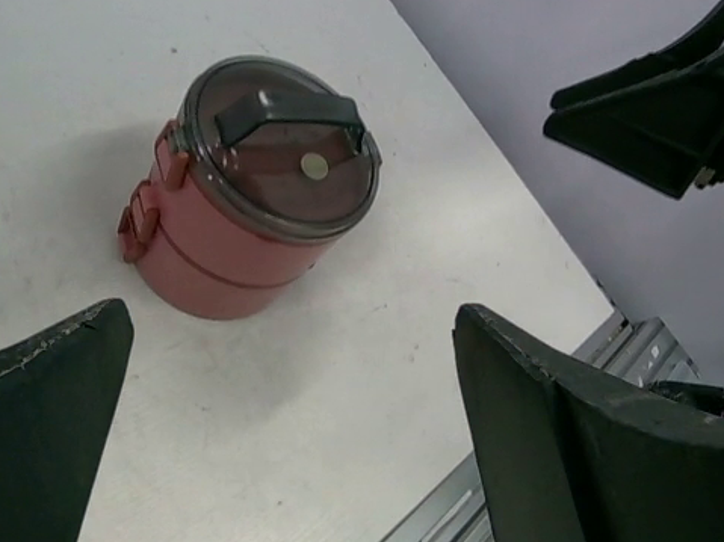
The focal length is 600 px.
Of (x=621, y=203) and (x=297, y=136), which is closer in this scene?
(x=297, y=136)

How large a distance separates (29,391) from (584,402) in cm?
8.8

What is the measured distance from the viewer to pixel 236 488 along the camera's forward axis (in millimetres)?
425

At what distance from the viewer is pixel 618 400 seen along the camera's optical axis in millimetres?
88

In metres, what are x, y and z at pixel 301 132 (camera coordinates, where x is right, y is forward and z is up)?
(-0.040, 0.381, 0.090)

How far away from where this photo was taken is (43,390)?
0.101 metres

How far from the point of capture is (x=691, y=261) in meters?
0.772

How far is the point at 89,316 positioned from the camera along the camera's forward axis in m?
0.127

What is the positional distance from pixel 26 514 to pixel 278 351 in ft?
1.303

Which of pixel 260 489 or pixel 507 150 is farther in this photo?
pixel 507 150

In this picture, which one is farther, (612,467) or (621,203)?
(621,203)

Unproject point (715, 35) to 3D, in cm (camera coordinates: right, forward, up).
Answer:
(21.5, 37.3, 14.4)

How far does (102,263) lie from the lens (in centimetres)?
43.9

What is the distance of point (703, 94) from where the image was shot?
0.305 metres

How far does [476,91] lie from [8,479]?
85.4 cm

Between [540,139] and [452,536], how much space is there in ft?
1.783

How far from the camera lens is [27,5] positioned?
50.0cm

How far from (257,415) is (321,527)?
9.5 centimetres

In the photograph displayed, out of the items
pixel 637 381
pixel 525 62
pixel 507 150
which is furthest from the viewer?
pixel 507 150

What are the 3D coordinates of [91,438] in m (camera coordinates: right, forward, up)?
(-0.058, 0.124, -0.036)

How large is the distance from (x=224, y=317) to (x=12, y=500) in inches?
14.98

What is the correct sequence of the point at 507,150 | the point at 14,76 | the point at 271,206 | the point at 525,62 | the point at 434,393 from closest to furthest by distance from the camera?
the point at 271,206
the point at 14,76
the point at 434,393
the point at 525,62
the point at 507,150

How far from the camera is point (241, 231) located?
362 millimetres
